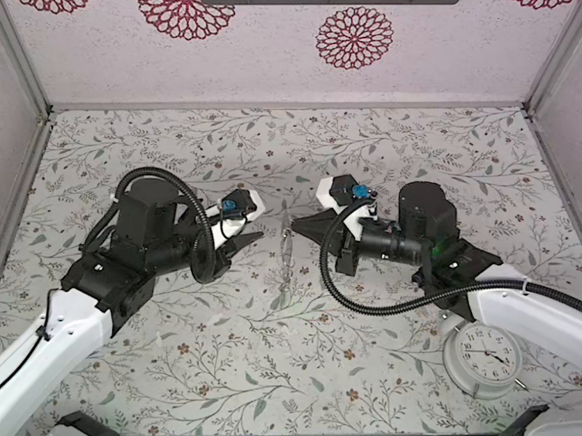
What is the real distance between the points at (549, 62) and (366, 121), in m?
0.429
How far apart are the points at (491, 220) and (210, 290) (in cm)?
57.6
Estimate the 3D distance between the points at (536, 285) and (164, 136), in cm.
84.4
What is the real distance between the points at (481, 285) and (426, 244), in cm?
8.0
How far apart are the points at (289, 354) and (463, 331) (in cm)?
28.7
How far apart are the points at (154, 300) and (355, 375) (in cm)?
37.2
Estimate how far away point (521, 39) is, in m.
1.146
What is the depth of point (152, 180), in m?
0.629
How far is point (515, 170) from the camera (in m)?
1.126
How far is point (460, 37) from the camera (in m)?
1.146
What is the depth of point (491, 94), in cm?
126.9
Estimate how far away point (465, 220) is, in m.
1.044
